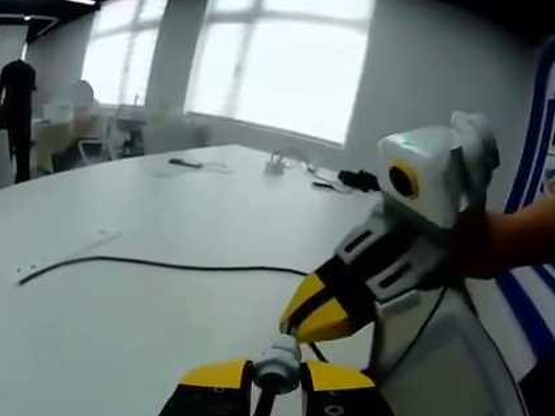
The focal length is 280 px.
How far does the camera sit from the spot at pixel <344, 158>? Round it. approx. 8 feet
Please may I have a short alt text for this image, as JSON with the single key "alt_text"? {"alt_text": "Two black-and-yellow grippers meeting at a small grey fitting beside a white table with a black cable on it"}
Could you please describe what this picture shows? A gripper with yellow-tipped fingers holds a small grey fitting at a white table while a second black-and-yellow gripper, held by a person, reaches in towards it, with bright windows in the background.
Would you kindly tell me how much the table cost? Sorry, the photo can't show that.
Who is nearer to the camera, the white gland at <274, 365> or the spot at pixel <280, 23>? the white gland at <274, 365>
